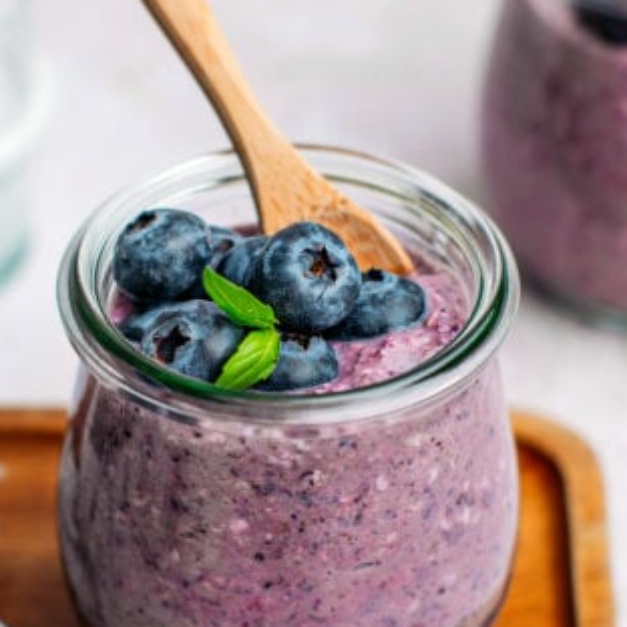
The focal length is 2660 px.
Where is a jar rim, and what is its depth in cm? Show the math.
Location: (288, 406)
Edges: (63, 318), (517, 294)
Span in the image = √((517 − 63)² + (318 − 294)²) = 455 px
Real span ≈ 6.8 cm
Depth = focal length × real span ÷ span in the image = 2660 × 6.8 ÷ 455 = 39.8 cm
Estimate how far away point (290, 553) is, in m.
0.394
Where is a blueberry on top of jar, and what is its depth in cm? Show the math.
Location: (306, 278)
Edges: (280, 232), (334, 324)
Span in the image = √((334 − 280)² + (324 − 232)²) = 107 px
Real span ≈ 1.6 cm
Depth = focal length × real span ÷ span in the image = 2660 × 1.6 ÷ 107 = 39.8 cm
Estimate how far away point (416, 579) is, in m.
0.405
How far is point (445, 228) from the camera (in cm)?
42.8
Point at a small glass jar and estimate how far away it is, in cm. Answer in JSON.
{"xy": [288, 499], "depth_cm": 39.0}
